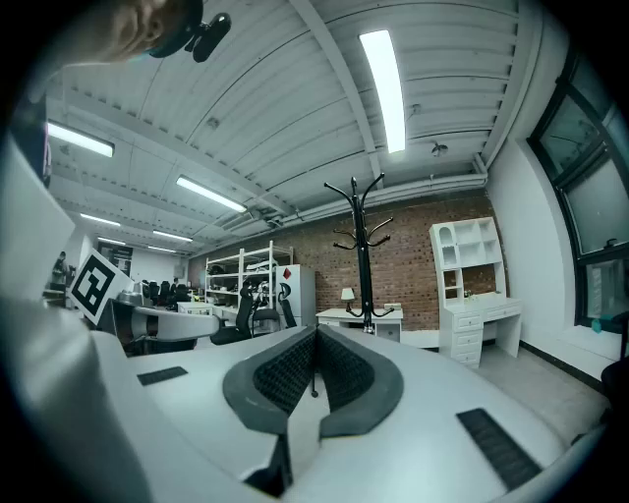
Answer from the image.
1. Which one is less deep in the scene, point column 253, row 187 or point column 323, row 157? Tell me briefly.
Point column 323, row 157 is in front.
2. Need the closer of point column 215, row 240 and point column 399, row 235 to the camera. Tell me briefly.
Point column 399, row 235 is in front.
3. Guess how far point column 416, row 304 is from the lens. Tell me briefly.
1.99 m from the camera.
